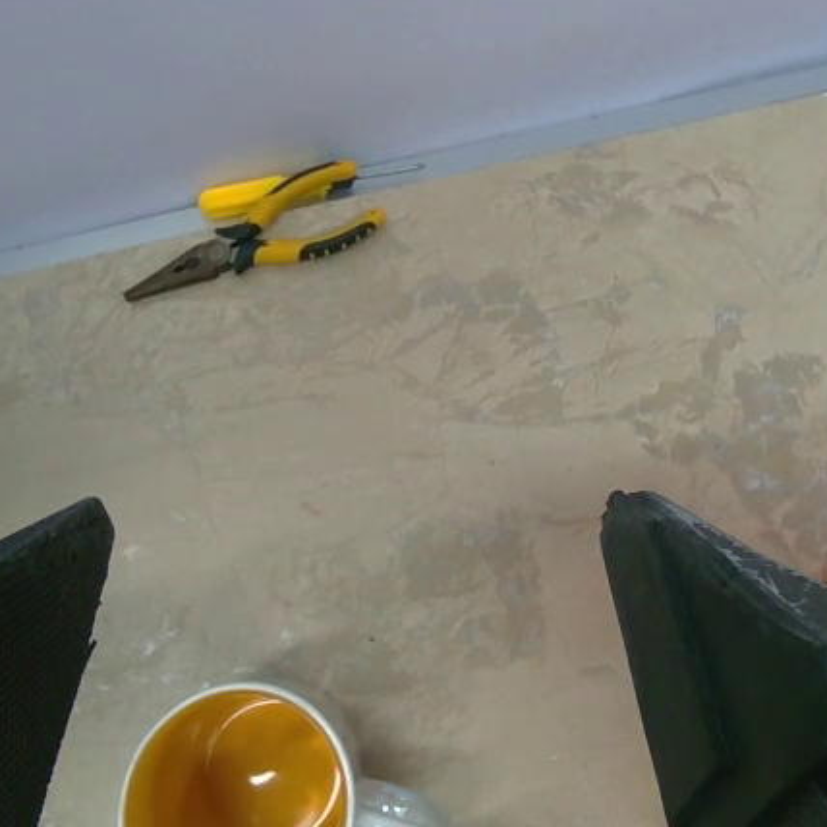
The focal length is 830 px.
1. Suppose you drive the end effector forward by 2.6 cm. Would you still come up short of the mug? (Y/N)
Y
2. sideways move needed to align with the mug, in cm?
left 7.5 cm
